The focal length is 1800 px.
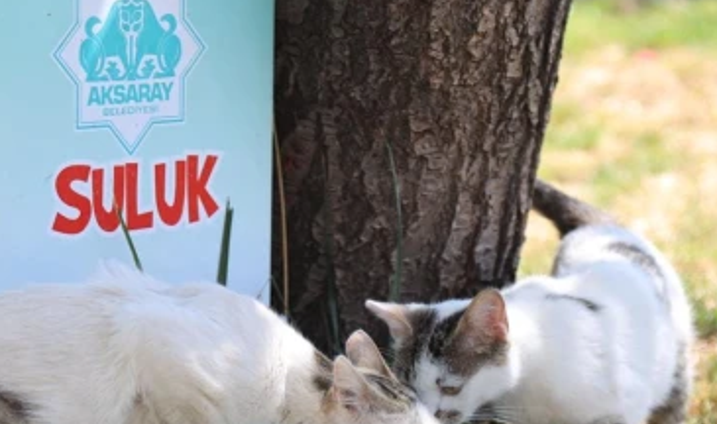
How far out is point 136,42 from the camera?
385cm

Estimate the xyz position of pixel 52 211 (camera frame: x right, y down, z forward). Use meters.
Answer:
(-0.63, 0.00, 3.71)

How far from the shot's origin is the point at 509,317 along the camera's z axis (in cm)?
409

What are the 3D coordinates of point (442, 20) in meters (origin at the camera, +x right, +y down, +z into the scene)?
(0.20, -0.44, 4.18)

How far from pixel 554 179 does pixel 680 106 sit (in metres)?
1.57

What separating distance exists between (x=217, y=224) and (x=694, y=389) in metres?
1.55

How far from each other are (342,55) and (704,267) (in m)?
2.45

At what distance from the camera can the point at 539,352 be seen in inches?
160

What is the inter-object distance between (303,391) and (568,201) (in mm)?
1620

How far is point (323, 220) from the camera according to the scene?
172 inches

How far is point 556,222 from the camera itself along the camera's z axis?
5.09 meters

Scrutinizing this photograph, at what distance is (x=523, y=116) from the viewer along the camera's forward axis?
4.36 meters

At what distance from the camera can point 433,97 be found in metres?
4.25

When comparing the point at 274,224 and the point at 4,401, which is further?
the point at 274,224

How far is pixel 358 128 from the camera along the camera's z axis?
430 cm

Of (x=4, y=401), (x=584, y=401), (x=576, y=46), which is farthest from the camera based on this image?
(x=576, y=46)

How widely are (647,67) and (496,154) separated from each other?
565 centimetres

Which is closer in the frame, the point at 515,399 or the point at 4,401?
the point at 4,401

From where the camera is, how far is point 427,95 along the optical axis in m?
4.24

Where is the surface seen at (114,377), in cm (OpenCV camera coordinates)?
(-47, 32, 347)

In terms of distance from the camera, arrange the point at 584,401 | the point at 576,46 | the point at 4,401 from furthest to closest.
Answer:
the point at 576,46 > the point at 584,401 > the point at 4,401

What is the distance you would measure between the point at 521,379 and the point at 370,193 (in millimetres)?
606

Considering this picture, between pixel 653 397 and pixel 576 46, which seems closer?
pixel 653 397
